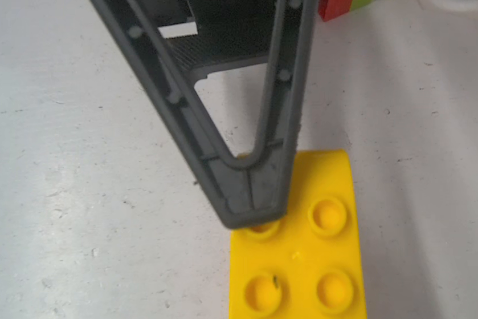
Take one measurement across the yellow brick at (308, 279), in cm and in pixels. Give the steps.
True size ~ 3.0 cm
Edge pixels: (230, 282), (362, 277)
Size in the image = sqrt((362 - 230)**2 + (282 - 277)**2) = 132 px
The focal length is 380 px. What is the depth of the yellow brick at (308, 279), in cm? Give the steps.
Distance from the camera = focal length * true size / size in the image = 380 * 3.0 / 132 = 8.6 cm
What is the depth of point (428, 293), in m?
0.189
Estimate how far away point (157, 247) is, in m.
0.184
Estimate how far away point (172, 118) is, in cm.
7.9
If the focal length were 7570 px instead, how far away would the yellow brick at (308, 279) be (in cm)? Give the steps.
Distance from the camera = focal length * true size / size in the image = 7570 * 3.0 / 132 = 172.0 cm
